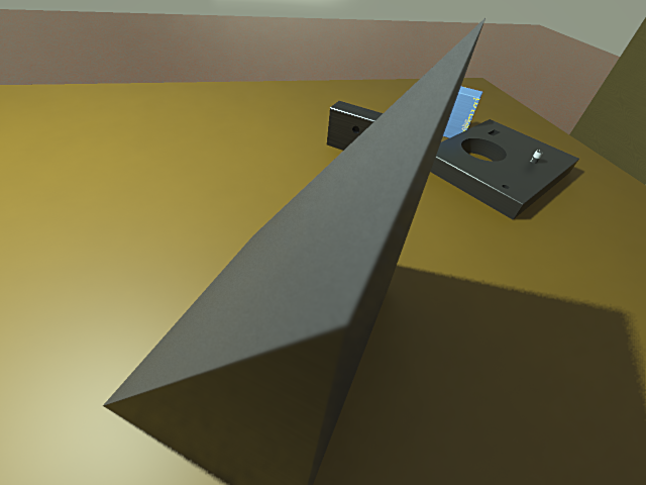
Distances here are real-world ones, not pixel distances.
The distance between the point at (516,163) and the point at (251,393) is 403 mm.
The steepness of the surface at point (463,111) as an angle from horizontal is 90 degrees.
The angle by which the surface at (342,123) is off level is 90 degrees.
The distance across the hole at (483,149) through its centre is 51 mm.
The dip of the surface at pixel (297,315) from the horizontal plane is 56 degrees.
